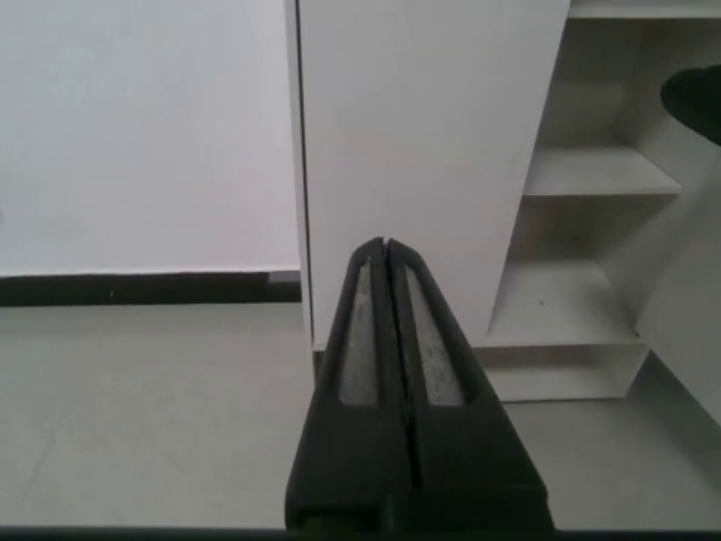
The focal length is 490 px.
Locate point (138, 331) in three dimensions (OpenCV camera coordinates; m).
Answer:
(-0.344, 0.094, 0.742)

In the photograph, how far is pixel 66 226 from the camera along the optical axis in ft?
2.304

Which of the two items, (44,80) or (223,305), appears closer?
(44,80)

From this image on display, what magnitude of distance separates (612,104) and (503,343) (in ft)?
1.154

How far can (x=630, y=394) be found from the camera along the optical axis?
2.361 ft

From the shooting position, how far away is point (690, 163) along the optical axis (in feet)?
1.767

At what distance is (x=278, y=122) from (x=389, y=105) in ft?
0.885

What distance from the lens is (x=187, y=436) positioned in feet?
2.031

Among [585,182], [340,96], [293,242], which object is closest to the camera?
[340,96]

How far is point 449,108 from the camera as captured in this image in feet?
1.415

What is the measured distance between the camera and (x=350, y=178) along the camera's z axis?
45.9 centimetres

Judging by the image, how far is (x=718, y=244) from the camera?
509 millimetres

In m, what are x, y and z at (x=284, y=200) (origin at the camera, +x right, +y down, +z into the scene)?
(-0.112, -0.102, 0.713)

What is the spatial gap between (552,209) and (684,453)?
1.247 feet

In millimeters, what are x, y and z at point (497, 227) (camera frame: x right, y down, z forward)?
(141, -44, 511)

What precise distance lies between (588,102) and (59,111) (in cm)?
69.8

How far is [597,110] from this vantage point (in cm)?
66.6

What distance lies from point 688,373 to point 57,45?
2.763 ft

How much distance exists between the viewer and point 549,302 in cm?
67.6

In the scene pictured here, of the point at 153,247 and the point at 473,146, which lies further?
the point at 153,247

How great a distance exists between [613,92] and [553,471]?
49.9 centimetres

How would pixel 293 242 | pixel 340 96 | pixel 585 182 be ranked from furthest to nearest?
pixel 293 242
pixel 585 182
pixel 340 96
